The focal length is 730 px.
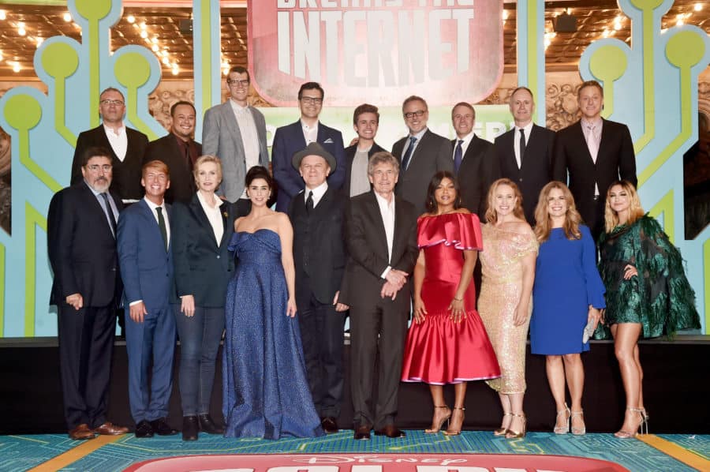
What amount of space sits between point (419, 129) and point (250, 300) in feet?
5.92

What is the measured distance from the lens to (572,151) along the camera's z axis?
5.43m

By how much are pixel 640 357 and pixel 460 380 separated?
1.34 meters

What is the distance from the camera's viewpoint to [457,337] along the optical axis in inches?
183

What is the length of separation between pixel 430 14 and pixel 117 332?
4.23 meters

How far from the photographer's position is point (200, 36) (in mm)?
6473

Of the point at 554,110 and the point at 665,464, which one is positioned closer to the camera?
the point at 665,464

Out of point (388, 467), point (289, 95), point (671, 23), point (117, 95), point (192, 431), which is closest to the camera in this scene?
point (388, 467)

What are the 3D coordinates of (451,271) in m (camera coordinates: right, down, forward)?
(0.62, 0.23, 4.69)

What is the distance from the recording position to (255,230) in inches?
185

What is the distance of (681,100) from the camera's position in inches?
249

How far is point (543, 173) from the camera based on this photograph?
5402 mm

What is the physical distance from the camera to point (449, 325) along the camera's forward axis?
15.3 ft

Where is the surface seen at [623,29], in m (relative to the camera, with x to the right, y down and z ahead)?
(4.13, -3.17, 11.22)

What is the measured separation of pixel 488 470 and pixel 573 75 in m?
8.54

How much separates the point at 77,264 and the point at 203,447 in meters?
1.47

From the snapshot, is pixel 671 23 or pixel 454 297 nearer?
pixel 454 297

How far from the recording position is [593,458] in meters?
4.11

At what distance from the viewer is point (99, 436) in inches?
190

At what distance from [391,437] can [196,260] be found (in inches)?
66.2

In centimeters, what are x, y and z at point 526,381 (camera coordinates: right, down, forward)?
(117, 99, 496)

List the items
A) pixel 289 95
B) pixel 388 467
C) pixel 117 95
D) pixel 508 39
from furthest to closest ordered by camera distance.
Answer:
1. pixel 508 39
2. pixel 289 95
3. pixel 117 95
4. pixel 388 467
